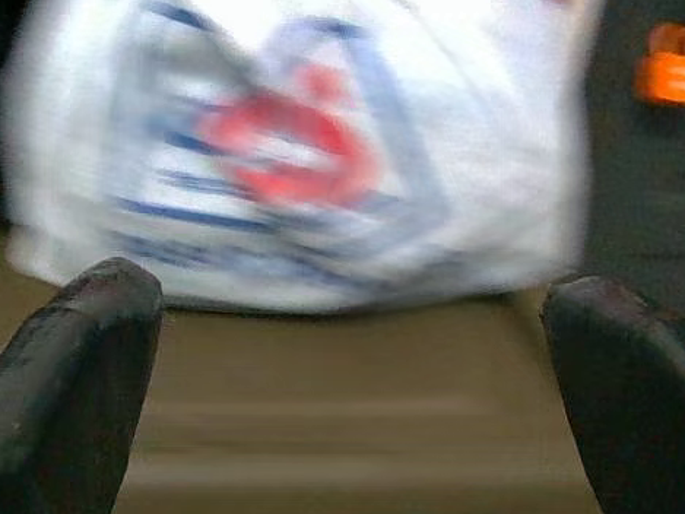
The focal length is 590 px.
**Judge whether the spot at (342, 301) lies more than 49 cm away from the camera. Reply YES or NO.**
NO

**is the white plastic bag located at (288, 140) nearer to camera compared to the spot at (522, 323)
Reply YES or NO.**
YES

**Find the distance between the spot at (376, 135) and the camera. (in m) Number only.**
0.280

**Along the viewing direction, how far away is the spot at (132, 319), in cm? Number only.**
8.0

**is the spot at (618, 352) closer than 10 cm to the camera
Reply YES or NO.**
YES

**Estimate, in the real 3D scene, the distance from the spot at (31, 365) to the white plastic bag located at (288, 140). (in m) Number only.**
0.219

